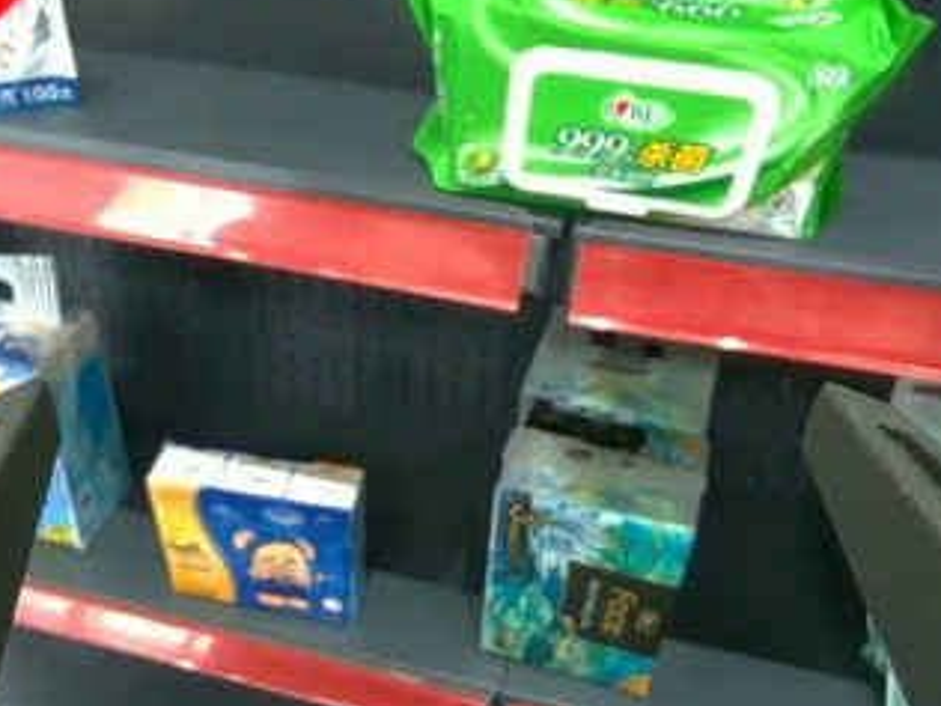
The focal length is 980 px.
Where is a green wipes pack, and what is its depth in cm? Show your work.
Location: (665, 70)
Opposite edges: (433, 69), (860, 110)
Apparent span = √((860 - 433)² + (110 - 69)²) = 429 px
Physical span ≈ 18.8 cm
Depth = focal length × physical span / apparent span = 980 × 18.8 / 429 = 42.9 cm
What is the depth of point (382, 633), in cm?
77.4
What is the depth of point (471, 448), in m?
0.903
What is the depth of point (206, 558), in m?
0.750
